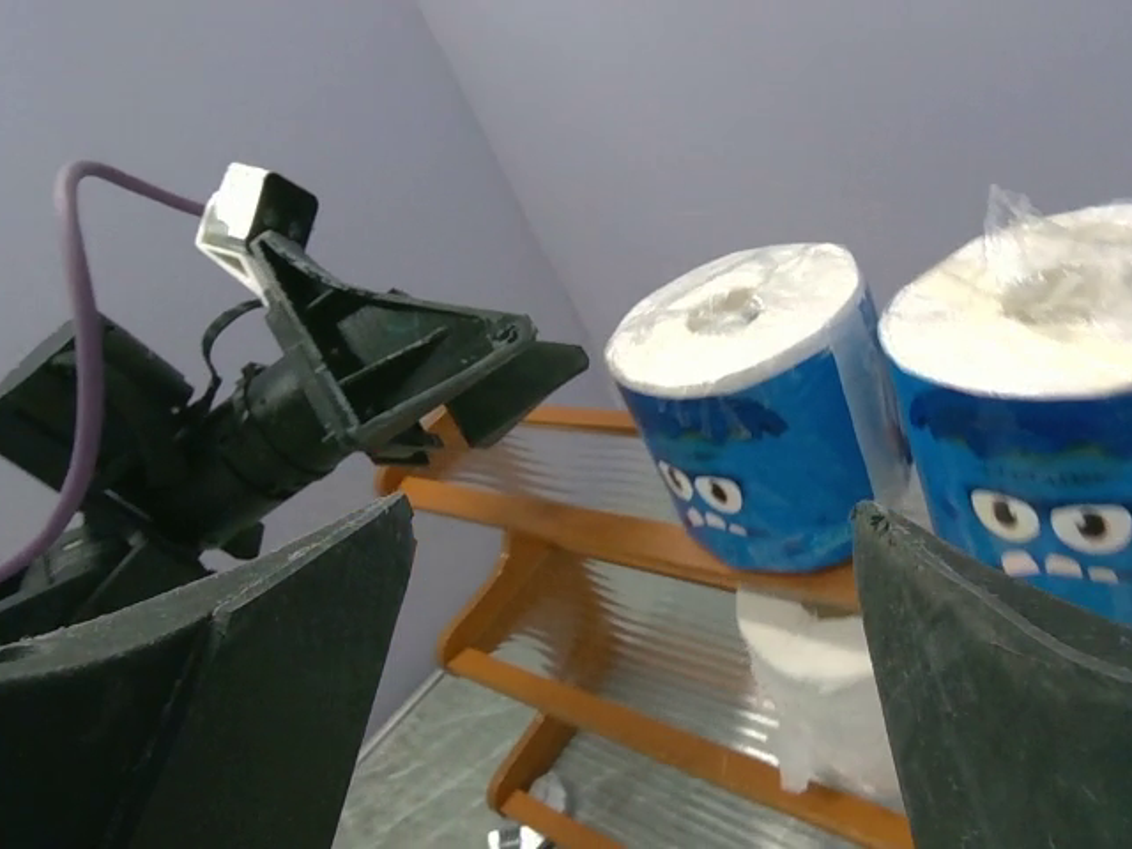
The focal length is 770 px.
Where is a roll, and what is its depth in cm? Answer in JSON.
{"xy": [743, 358], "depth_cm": 27.5}
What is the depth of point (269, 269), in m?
0.324
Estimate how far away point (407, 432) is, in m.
0.352
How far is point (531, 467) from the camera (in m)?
0.501
